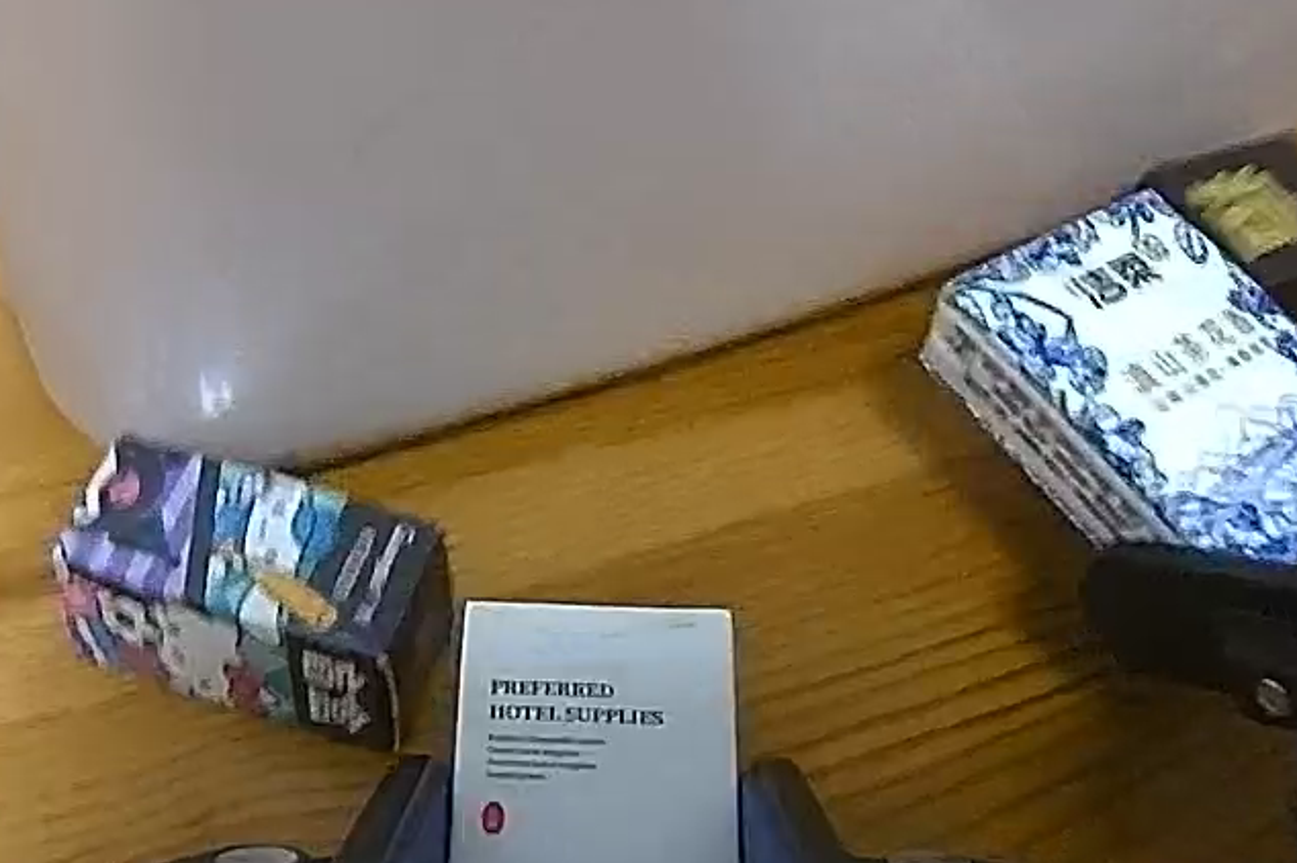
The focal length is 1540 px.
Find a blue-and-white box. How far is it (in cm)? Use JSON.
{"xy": [1124, 360], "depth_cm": 19.3}
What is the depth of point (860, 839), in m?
0.198
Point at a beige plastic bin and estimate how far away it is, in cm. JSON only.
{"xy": [395, 48], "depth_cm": 16.4}
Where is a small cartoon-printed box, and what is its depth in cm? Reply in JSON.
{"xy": [260, 592], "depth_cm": 19.3}
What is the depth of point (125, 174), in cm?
16.8
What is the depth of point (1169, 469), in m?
0.182
